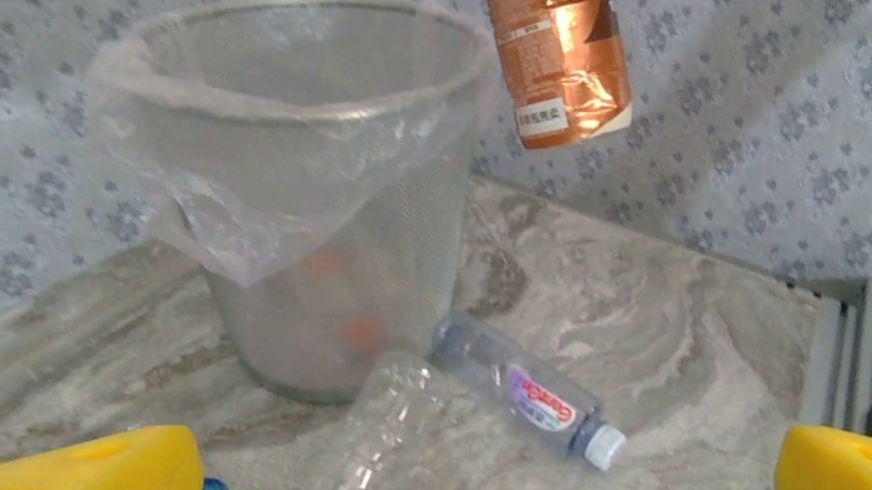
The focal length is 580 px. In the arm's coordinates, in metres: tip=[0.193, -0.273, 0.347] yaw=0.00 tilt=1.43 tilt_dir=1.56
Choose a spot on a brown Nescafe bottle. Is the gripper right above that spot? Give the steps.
Brown Nescafe bottle: pixel (554, 24)
Spot straight below the gripper: below the image
Error right in the image ≈ 0.029 m
Error up in the image ≈ 0.207 m
Image right, in the arm's axes = (cos(yaw), sin(yaw)) = (cos(0.00), sin(0.00)) = (1.000, 0.000)
Image up, in the arm's axes = (-sin(yaw), cos(yaw)) = (0.000, 1.000)
Move = error right · image right + error up · image up = 0.029 · (1.000, 0.000) + 0.207 · (0.000, 1.000) = (0.029, 0.207) m
Target = tip + move = (0.193, -0.273) + (0.029, 0.207) = (0.222, -0.066) m
Length of the move = √(0.029² + 0.207²) = 0.209 m
Lined up (within 0.02 m)? 0.209 ≥ 0.02, so no
